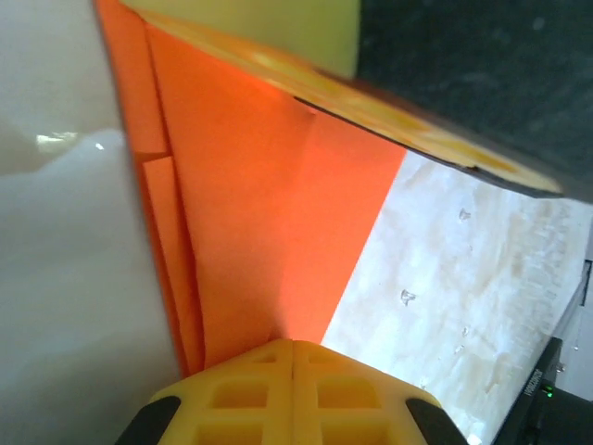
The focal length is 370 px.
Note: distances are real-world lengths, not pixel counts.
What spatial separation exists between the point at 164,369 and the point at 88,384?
0.046ft

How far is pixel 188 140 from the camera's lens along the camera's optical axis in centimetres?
6.6

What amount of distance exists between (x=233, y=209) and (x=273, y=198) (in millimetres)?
11

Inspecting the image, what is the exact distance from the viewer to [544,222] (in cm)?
28.5

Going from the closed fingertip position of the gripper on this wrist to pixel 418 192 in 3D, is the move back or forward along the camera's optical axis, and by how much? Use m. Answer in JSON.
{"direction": "forward", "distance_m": 0.038}

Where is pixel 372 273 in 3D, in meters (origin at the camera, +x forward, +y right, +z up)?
(0.120, 0.027, -0.016)

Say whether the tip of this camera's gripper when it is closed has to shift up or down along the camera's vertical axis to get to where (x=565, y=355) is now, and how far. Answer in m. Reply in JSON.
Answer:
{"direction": "down", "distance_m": 0.155}

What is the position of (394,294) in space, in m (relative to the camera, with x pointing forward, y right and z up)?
(0.133, 0.038, -0.025)

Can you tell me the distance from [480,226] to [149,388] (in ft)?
0.558

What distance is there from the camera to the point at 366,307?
0.121 meters

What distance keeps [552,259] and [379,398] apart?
35.6 cm

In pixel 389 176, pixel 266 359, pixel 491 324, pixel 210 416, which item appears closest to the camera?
pixel 210 416

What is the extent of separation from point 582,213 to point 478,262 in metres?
0.329

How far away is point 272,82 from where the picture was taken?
7.2cm

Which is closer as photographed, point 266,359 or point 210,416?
point 210,416

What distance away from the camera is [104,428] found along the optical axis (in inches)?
2.58

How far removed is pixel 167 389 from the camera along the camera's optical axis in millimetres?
67

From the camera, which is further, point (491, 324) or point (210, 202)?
point (491, 324)

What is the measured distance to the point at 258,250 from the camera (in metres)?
0.083

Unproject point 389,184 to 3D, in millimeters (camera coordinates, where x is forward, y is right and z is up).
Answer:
(116, 31, 13)

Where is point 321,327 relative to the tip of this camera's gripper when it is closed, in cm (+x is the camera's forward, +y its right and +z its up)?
(1.2, 0.8, 0.5)

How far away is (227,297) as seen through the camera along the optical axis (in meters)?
0.080

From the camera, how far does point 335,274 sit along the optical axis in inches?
4.18

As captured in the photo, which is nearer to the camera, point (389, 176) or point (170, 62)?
point (170, 62)

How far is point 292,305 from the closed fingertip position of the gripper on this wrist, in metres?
0.014

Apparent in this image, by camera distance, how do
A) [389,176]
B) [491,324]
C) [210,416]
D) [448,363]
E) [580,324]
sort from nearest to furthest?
1. [210,416]
2. [389,176]
3. [448,363]
4. [491,324]
5. [580,324]
